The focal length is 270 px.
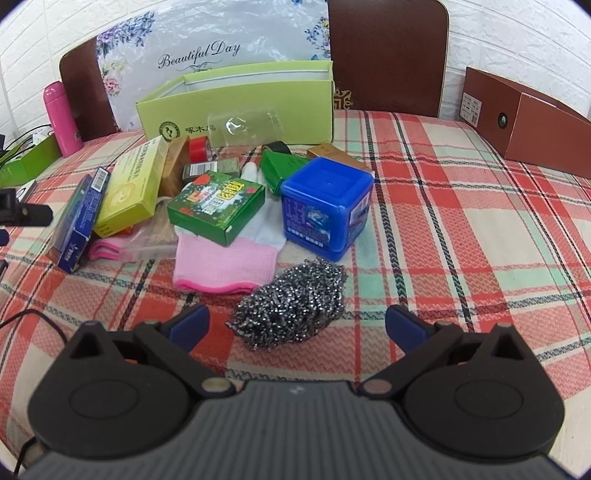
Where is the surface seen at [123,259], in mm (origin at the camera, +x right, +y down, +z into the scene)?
(-158, 19, 216)

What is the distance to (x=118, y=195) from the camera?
217mm

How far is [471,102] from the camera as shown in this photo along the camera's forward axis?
0.374 meters

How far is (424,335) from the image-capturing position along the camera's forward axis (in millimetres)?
87

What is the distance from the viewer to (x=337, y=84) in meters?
0.428

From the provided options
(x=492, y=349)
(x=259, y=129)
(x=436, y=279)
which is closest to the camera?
(x=492, y=349)

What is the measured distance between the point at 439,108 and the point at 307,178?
15.65 inches

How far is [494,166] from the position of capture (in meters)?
0.301

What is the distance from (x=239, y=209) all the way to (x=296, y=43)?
0.358m

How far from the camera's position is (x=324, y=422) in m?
0.045

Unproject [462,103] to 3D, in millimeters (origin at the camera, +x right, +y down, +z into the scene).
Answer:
(318, -259, 407)

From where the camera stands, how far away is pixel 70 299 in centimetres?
18.6

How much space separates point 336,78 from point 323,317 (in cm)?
42.1

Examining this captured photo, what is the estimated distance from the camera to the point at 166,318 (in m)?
0.178

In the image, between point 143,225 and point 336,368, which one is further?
point 143,225

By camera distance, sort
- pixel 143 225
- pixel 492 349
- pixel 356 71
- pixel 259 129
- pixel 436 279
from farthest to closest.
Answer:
pixel 356 71 > pixel 259 129 > pixel 143 225 > pixel 436 279 > pixel 492 349

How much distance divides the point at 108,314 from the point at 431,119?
0.523 meters

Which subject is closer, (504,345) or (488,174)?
(504,345)

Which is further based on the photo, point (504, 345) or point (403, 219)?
point (403, 219)

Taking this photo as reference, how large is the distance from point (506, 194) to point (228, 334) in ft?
1.118

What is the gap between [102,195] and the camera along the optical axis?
0.220 m

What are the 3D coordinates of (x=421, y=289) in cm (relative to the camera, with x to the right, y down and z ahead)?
(9.3, 3.8, 18.7)
